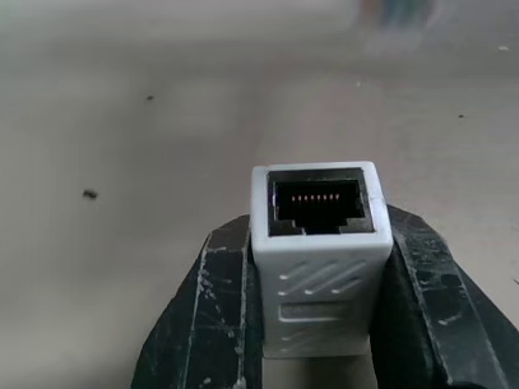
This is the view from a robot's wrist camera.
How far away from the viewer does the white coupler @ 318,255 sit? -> 3.0 inches
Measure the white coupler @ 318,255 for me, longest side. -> 1.4 inches
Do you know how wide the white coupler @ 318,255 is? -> 0.8 inches
